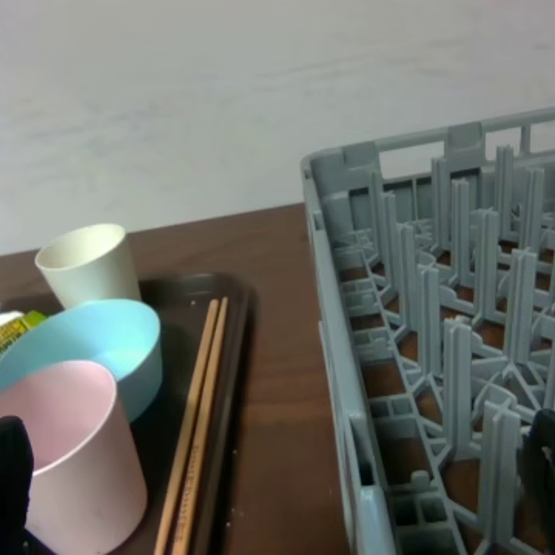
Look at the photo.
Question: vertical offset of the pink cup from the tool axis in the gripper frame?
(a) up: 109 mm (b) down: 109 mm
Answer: (b) down: 109 mm

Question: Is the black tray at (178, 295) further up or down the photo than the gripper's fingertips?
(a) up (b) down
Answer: (a) up

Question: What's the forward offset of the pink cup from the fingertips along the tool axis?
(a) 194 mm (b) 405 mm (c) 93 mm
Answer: (c) 93 mm

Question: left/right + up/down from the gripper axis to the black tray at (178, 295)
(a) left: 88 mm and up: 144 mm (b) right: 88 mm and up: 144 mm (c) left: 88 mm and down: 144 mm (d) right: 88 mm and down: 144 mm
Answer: (c) left: 88 mm and down: 144 mm

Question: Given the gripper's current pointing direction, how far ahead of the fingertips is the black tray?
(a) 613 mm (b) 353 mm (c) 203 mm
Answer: (b) 353 mm

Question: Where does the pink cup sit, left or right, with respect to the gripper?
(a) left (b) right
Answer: (a) left

